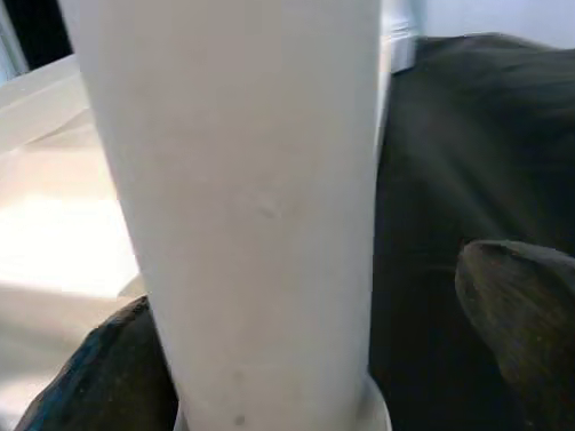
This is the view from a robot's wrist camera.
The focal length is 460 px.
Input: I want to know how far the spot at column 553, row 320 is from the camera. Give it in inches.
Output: About 2.7 in.
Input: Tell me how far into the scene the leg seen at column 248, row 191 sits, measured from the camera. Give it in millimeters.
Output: Maybe 54 mm.
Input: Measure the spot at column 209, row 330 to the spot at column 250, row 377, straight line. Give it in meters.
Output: Roughly 0.009 m.
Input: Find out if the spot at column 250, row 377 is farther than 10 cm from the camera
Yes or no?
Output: no
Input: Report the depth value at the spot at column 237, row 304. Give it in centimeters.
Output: Roughly 5.9 cm.
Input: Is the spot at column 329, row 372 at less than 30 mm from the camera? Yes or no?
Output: no
